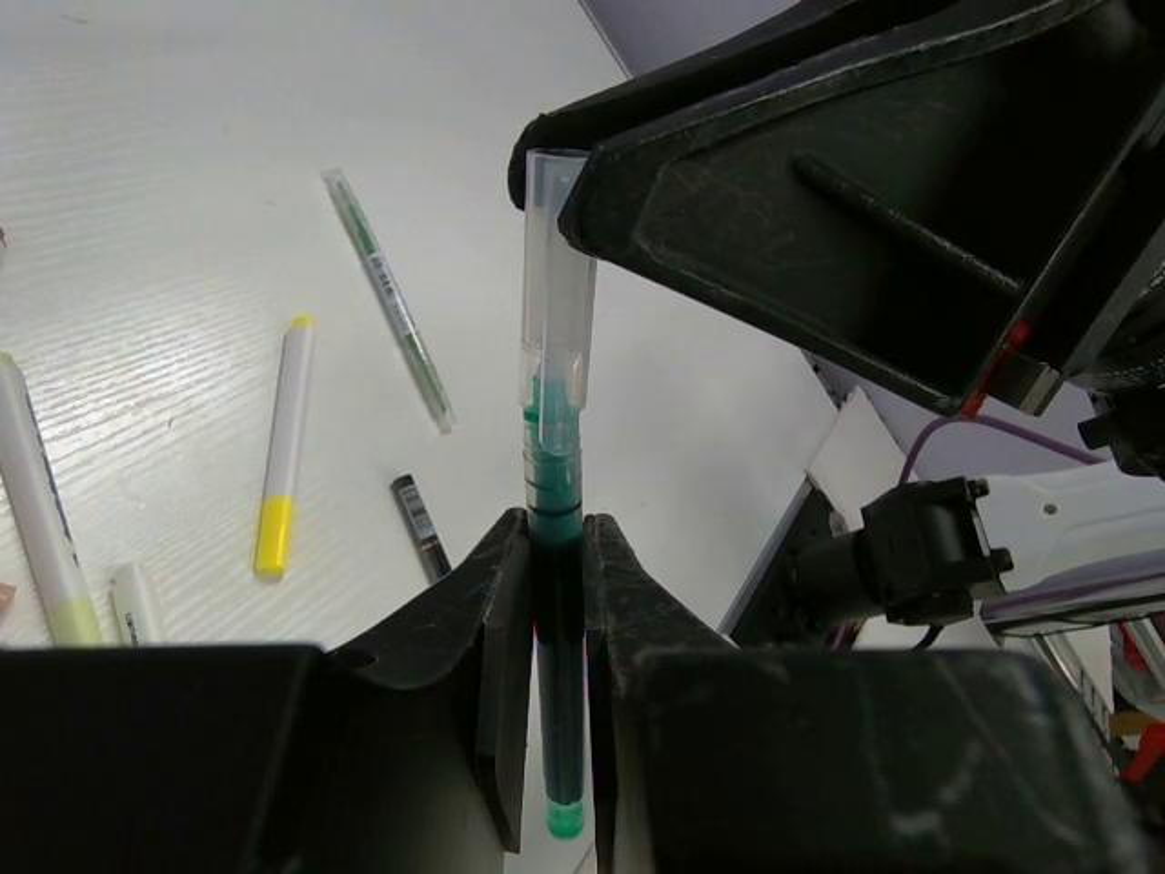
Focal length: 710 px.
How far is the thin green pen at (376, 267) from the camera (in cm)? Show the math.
Actual size ≈ 15.6 cm
Opposite edges: (333, 172), (449, 429)
Apparent size = √((449 - 333)² + (429 - 172)²) = 282 px
Depth = focal length × actual size / apparent size = 710 × 15.6 / 282 = 39.3 cm
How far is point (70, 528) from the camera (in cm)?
25.0
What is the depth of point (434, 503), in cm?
35.5
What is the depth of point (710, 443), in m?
0.537
